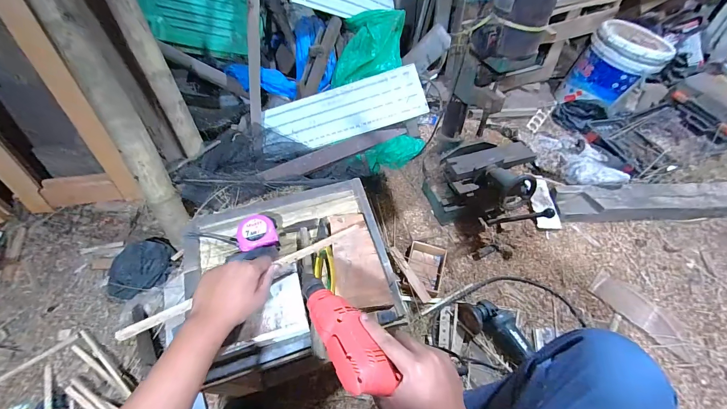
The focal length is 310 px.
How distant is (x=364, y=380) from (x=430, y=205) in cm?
81.0

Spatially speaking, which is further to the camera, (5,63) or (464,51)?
(5,63)

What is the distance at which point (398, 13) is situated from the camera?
49.56 inches

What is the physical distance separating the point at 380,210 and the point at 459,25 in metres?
0.594

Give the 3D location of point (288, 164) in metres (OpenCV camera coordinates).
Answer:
(-0.279, -0.151, 1.142)

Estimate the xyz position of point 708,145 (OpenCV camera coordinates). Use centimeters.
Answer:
(146.9, -25.0, 130.5)

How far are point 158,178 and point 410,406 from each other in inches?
37.18

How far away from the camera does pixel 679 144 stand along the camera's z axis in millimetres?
1353

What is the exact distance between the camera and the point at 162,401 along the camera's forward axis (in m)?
0.326

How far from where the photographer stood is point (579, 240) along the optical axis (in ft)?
3.506

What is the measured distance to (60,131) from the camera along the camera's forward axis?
1.192 meters

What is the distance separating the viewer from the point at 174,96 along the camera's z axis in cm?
103.7

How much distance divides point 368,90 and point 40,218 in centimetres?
136.2

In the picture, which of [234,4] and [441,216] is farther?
[234,4]

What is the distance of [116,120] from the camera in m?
0.819

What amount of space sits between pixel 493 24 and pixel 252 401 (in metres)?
1.048

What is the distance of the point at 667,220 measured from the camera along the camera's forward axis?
3.661 feet

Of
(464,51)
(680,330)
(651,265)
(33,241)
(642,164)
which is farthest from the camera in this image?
(642,164)

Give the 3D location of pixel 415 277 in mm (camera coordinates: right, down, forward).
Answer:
(161, 227, 949)

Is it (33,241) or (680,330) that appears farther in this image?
(33,241)

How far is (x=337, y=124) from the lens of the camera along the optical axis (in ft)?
4.070

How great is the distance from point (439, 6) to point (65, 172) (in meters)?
1.788

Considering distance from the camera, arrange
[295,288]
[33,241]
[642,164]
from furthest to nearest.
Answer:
[642,164] → [33,241] → [295,288]
